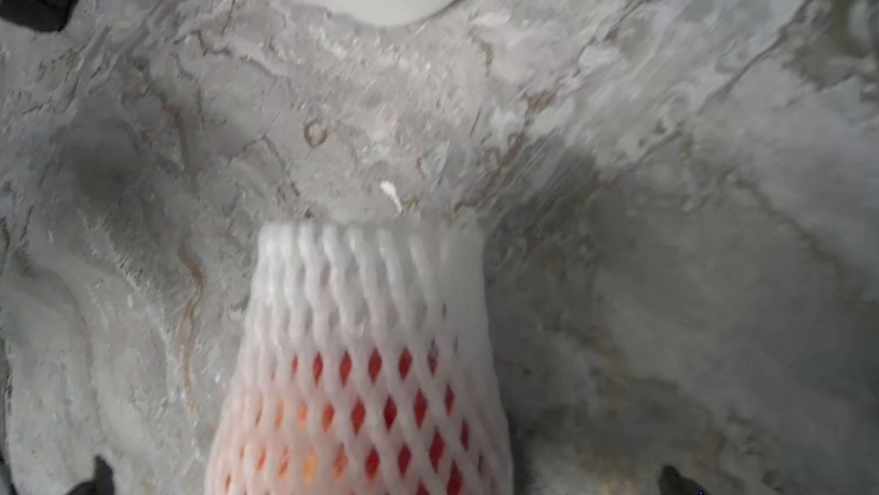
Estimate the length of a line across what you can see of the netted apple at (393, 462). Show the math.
True span ≈ 7.7 cm
Endpoints: (209, 462), (513, 462)
Span in the image = 513 - 209 = 304 px
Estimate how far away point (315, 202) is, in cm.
23.0
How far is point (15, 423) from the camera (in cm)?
32.7
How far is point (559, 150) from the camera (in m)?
0.177
